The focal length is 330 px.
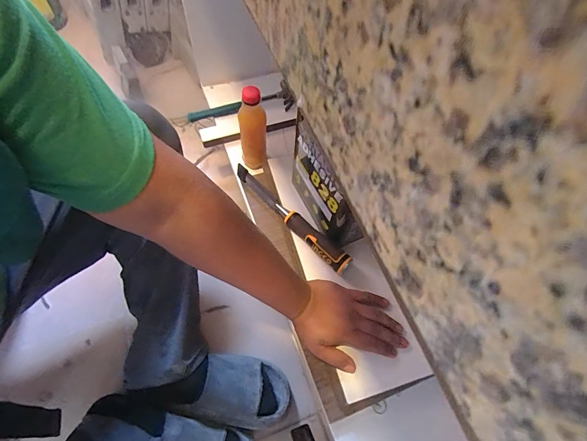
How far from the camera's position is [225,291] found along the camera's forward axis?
2.296 ft

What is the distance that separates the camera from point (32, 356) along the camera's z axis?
612mm

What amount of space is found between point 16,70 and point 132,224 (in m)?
0.148

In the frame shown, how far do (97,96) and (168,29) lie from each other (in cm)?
93.4

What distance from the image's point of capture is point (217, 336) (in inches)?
26.69

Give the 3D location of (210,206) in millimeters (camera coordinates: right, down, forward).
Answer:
(-85, -15, 336)

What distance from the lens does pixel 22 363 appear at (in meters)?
0.600

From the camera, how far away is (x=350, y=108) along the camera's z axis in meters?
0.066

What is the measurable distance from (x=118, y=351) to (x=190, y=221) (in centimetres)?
46.6

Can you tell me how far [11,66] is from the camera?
0.198m

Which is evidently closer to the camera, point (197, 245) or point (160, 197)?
point (160, 197)

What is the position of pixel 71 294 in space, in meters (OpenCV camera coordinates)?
(-0.463, 0.153, 0.688)

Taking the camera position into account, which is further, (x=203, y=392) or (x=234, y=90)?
(x=234, y=90)

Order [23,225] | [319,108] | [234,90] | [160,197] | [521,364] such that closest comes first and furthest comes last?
[521,364], [319,108], [23,225], [160,197], [234,90]

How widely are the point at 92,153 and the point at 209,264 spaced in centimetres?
17.0

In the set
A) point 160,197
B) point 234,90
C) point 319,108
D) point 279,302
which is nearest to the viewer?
point 319,108

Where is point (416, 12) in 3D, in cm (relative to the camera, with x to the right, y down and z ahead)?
(1.5, -2.6, 4.1)

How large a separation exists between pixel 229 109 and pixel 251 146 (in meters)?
0.163

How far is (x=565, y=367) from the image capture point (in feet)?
0.121

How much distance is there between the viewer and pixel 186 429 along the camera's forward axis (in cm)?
52.4

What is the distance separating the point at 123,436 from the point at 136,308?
18.1cm

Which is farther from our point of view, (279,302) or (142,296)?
(142,296)

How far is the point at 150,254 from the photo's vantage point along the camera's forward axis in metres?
0.504
